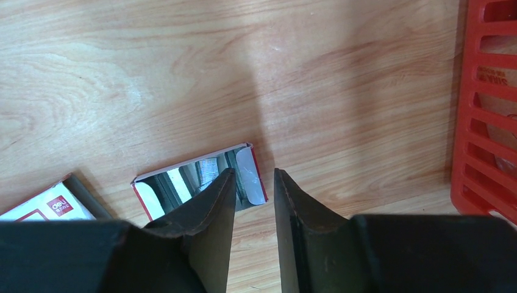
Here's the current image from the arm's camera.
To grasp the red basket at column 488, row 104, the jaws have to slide right.
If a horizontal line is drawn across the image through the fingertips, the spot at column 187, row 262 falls below it.
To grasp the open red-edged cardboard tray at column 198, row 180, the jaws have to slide left.
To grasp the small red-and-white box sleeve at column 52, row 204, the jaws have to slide left.
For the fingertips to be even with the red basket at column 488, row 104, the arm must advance 2cm.
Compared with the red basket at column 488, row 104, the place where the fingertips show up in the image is lower.
